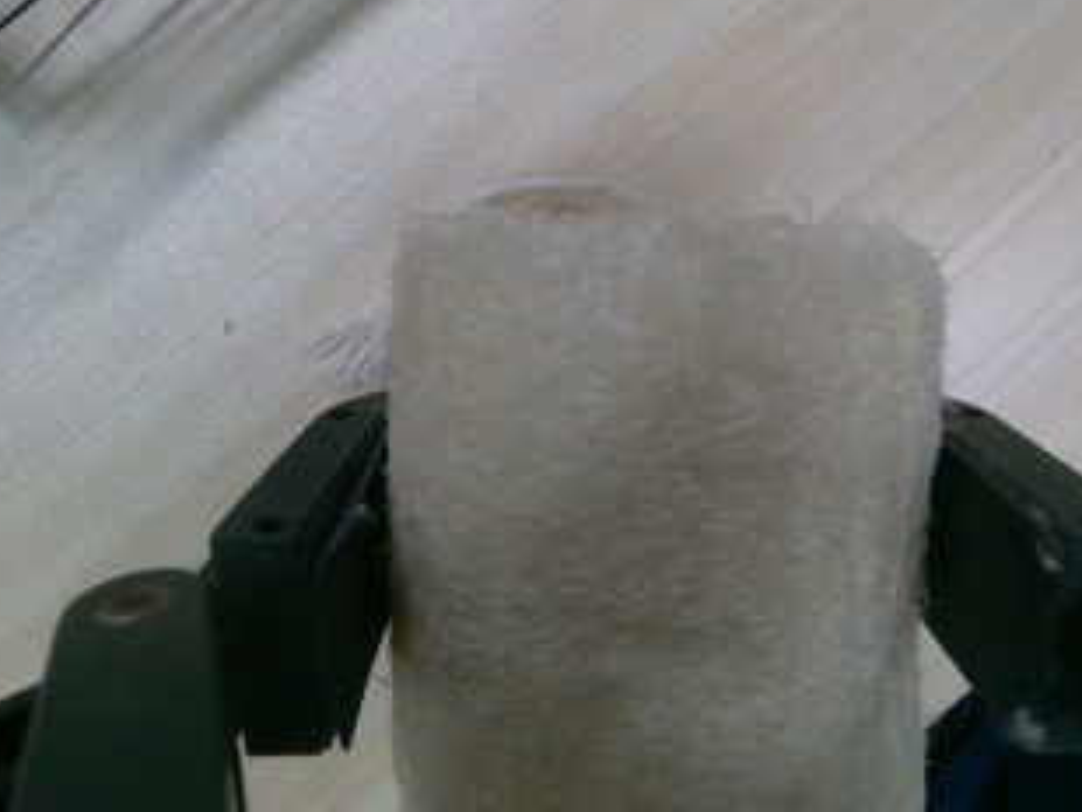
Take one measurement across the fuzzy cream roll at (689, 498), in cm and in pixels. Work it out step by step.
True span ≈ 5.5 cm
Edge pixels: (390, 498), (926, 498)
Apparent span = 926 - 390 = 536 px
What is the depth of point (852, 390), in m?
0.069
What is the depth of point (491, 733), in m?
0.075
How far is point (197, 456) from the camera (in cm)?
12.8
